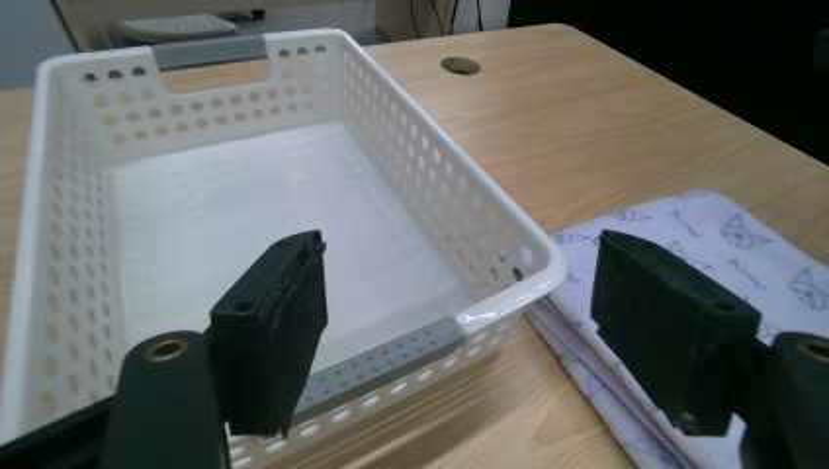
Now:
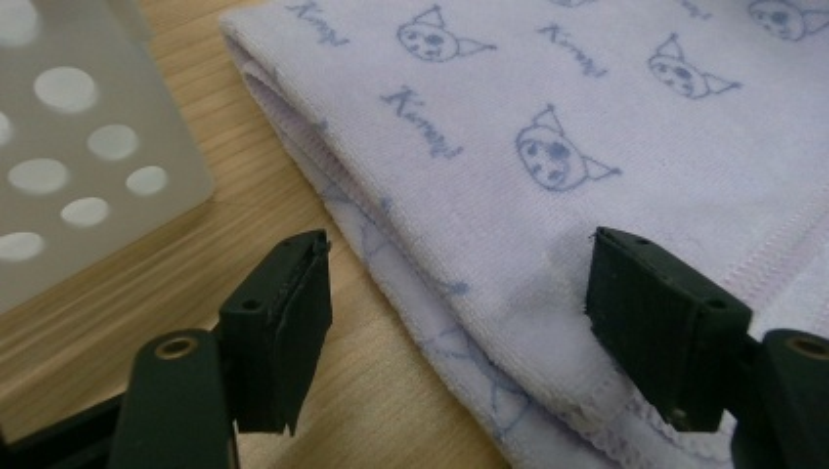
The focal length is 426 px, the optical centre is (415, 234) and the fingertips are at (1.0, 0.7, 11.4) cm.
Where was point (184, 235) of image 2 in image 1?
[475, 372]
